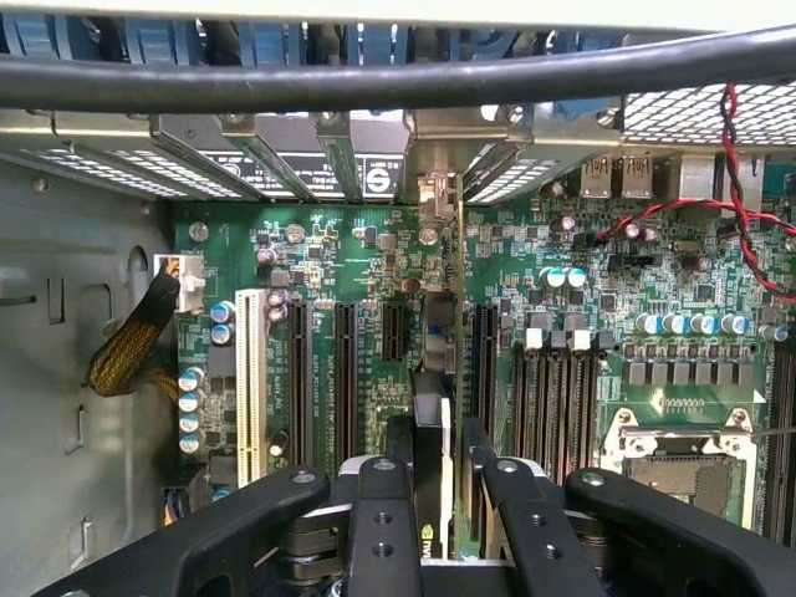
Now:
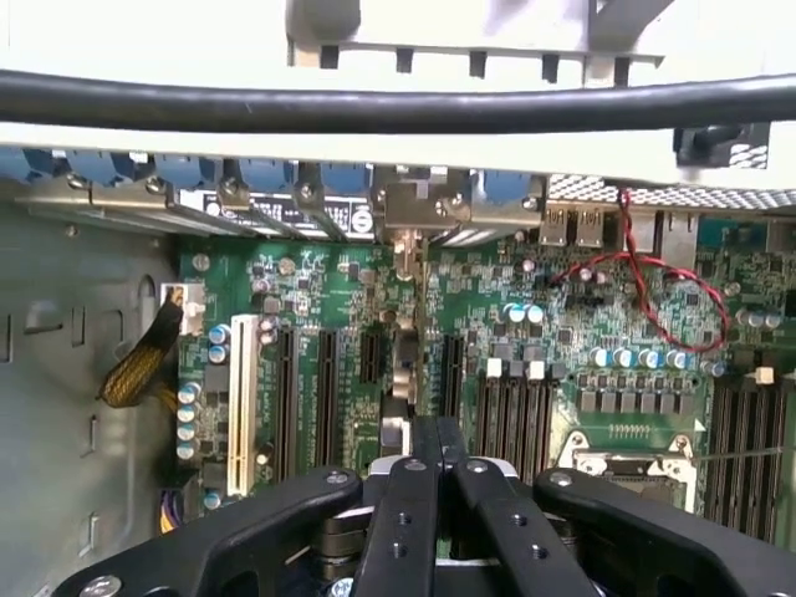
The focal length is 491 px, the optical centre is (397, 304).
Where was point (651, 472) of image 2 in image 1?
[706, 450]
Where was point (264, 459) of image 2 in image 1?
[278, 450]
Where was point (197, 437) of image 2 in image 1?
[201, 428]
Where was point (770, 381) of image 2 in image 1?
out of view
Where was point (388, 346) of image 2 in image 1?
[412, 319]
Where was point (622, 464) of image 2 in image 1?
[675, 442]
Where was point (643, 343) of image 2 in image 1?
[695, 307]
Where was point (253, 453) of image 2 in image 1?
[265, 443]
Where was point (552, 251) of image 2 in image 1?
[593, 207]
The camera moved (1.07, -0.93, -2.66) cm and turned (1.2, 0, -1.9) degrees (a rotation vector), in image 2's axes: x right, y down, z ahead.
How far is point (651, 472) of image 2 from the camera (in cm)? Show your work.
In image 1: (706, 450)
Lens distortion: small
Without the rotation = (706, 450) rotated by (-1.2, 0, 1.9) degrees = (703, 472)
Disparity in x = 703 - 651 = 52 px
Pixels from centre = 703 - 397 = 306 px
Depth = (focal length × move right - pixels from centre × move ahead) / disparity = (491 × 1.07 - 306 × (-2.66)) / 52 = (525.37 - (-813.96)) / 52 = 1339.33 / 52 = 25.8 cm
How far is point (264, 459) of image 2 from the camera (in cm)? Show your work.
In image 1: (278, 450)
Lens distortion: small
Without the rotation = (278, 450) rotated by (-1.2, 0, 1.9) degrees = (272, 457)
Disparity in x = 272 - 264 = 8 px, too small to triangulate
Depth by eye ≈ 23.5 cm
